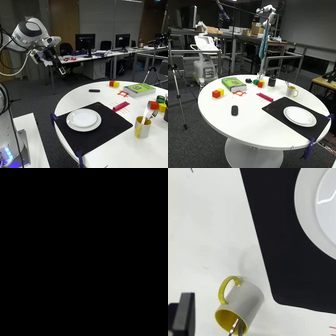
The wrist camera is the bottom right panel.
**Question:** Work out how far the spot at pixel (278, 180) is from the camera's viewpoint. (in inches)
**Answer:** Around 20.9in.

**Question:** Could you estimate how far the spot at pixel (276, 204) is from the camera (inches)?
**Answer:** Around 22.1in.

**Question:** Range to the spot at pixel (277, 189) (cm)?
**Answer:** Around 54.3cm.

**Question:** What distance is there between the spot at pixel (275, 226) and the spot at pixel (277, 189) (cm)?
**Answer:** Around 7.6cm.

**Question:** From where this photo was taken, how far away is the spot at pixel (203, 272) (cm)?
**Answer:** Around 76.5cm.

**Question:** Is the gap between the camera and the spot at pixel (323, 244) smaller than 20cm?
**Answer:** No.

